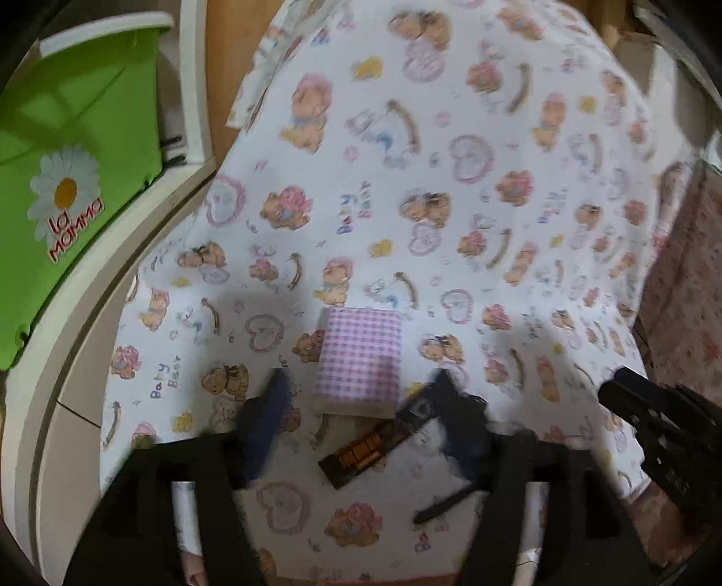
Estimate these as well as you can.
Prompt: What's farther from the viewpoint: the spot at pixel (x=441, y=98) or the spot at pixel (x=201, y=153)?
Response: The spot at pixel (x=201, y=153)

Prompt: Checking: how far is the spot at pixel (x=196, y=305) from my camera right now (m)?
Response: 0.213 meters

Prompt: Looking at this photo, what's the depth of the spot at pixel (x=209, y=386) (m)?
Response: 0.174 meters

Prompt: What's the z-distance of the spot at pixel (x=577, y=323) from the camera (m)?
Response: 0.253 meters

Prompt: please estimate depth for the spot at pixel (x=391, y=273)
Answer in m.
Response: 0.224 meters

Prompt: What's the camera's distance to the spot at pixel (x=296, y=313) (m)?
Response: 0.224 meters

